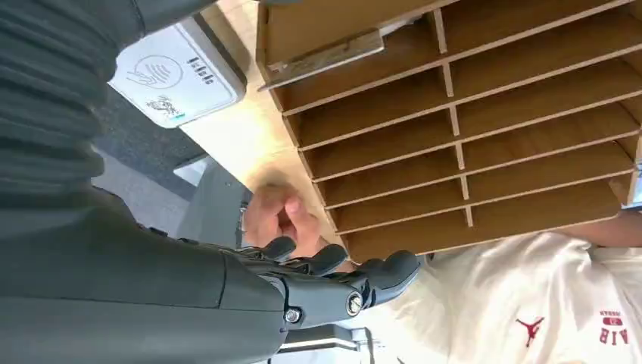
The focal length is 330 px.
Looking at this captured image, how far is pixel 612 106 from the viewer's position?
0.203 m

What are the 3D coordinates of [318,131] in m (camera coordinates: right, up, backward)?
(-0.002, 0.035, -0.218)

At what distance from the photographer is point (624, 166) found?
207 millimetres

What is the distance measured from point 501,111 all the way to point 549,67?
0.034 meters

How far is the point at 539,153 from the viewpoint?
0.678ft

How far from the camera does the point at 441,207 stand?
23.6cm

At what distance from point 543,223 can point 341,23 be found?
19.7cm

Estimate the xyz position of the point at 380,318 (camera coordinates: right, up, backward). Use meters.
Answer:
(0.122, -0.277, -0.674)

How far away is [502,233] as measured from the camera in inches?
9.47

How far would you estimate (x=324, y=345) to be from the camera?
5.119 m

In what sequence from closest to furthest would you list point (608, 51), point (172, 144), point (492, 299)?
point (608, 51)
point (492, 299)
point (172, 144)

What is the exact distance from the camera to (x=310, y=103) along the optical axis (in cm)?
19.9

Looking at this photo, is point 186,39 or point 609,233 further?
point 609,233

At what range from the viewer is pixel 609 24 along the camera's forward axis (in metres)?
0.178

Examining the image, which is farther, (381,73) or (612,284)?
(612,284)

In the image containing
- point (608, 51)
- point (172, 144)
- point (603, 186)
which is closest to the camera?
point (608, 51)

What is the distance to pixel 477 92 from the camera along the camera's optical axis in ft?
0.615

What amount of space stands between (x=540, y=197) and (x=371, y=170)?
0.128 meters

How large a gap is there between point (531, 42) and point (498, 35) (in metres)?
0.035

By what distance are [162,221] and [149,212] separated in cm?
11.6

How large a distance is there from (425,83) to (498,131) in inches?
2.11

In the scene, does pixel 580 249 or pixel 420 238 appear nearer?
pixel 420 238

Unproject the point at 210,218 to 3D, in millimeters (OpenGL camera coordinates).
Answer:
(-465, -141, -1378)
